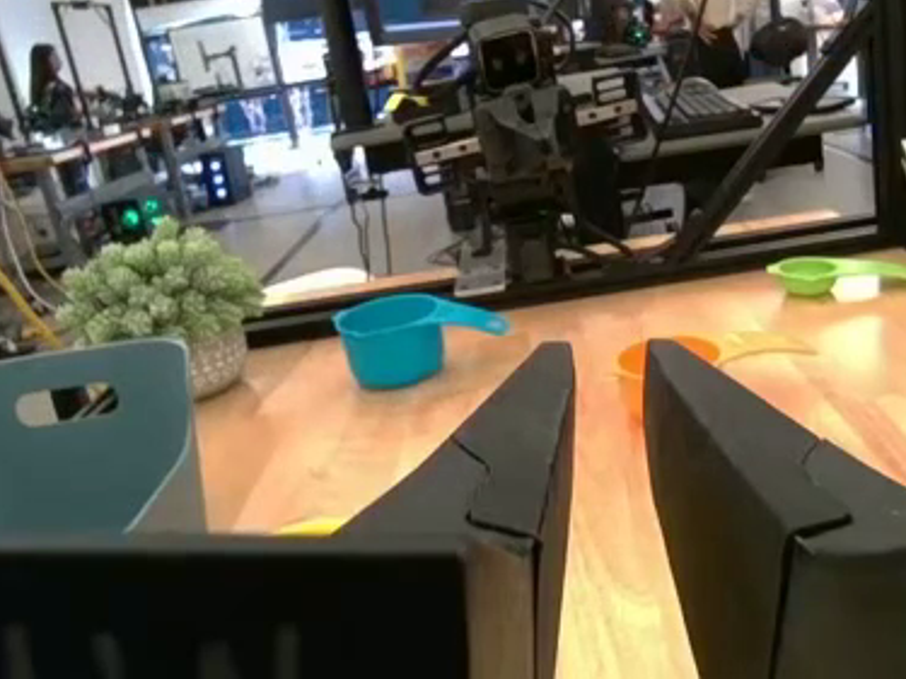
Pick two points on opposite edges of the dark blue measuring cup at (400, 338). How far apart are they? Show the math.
Real size ≈ 11.1 cm
Edge pixels: (349, 358), (480, 309)
Size in pixels = √((480 − 349)² + (358 − 309)²) = 140 px
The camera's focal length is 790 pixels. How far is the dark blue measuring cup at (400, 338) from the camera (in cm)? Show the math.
Depth = focal length × real size / size in pixels = 790 × 11.1 / 140 = 62.6 cm
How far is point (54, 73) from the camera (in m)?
4.269
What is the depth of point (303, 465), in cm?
52.9
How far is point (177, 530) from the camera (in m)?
0.387
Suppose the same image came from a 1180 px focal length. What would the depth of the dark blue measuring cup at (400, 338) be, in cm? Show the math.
Depth = focal length × real size / size in pixels = 1180 × 11.1 / 140 = 93.6 cm
